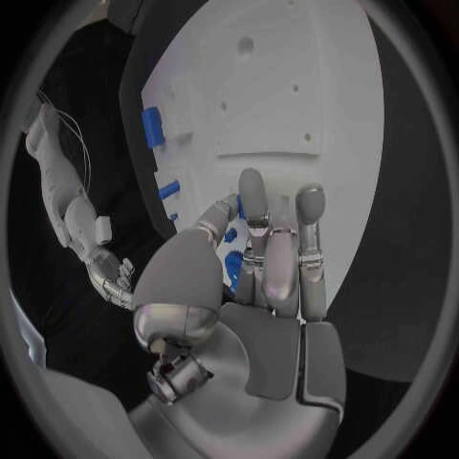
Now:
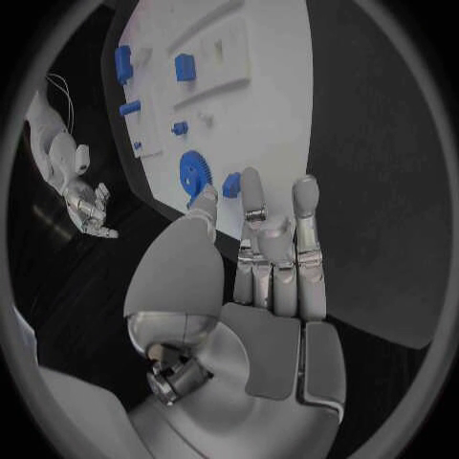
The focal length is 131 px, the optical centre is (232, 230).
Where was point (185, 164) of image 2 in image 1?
[233, 264]
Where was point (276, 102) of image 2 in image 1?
[329, 253]
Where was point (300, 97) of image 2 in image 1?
[348, 253]
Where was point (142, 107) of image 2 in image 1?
[181, 189]
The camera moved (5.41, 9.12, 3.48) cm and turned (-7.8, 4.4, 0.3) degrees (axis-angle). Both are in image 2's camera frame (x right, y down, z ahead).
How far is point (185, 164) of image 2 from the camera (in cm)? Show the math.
Same point in image 1: (233, 264)
Lens distortion: too large to triangulate
Estimated depth ≈ 17.4 cm
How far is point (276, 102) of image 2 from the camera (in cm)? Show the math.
Same point in image 1: (329, 253)
Lens distortion: too large to triangulate
Estimated depth ≈ 9.0 cm
